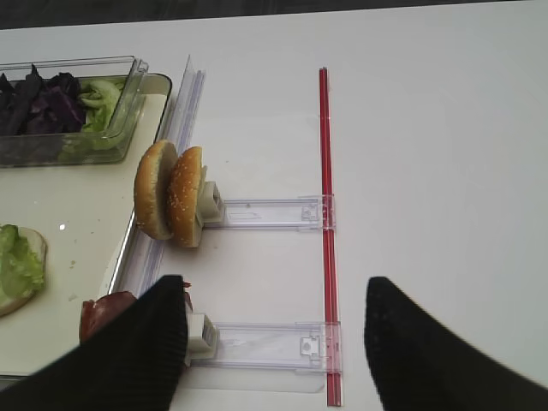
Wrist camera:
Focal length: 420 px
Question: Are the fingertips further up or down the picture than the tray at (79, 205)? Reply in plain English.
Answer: In the picture, the fingertips appear further down.

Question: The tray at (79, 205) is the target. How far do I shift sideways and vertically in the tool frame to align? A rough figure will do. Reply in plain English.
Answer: It's 20 cm to the left and 10 cm down.

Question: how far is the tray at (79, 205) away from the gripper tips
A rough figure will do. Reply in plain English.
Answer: Roughly 37 cm.

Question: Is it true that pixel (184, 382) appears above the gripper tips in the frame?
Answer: No.

